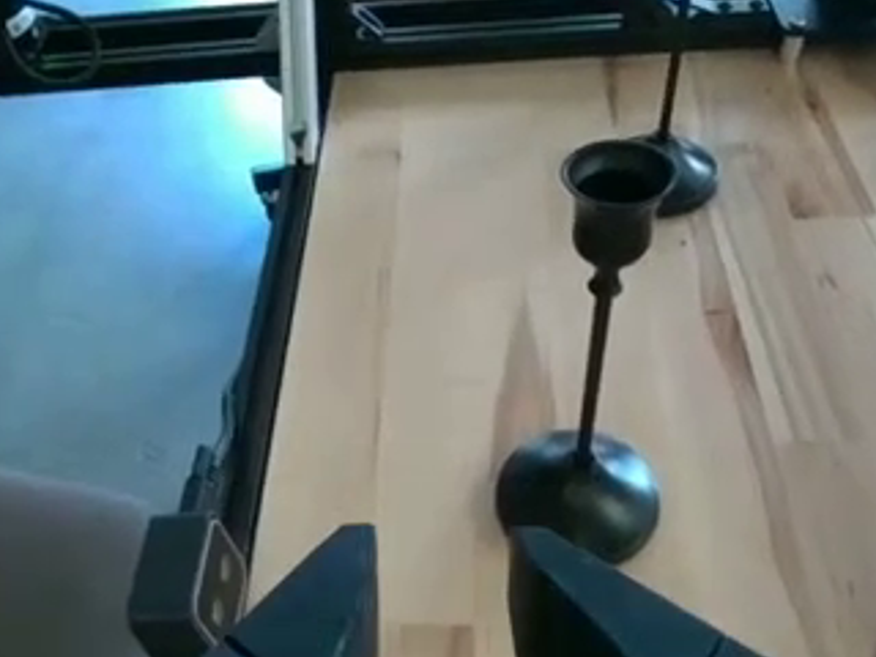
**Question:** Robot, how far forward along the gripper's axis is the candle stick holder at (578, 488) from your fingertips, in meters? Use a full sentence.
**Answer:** Along the gripper's pointing direction, the candle stick holder at (578, 488) lies ahead of the fingertips by 0.231 metres.

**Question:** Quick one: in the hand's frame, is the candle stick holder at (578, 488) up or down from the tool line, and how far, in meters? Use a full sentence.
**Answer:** The up/down move of the end effector in its own frame that lines it up with the candle stick holder at (578, 488) is 0.104 metres down.

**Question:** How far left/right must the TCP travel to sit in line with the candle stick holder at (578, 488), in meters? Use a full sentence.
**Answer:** Relative to the jaws, the side-to-side position of the candle stick holder at (578, 488) is 0.073 metres right.

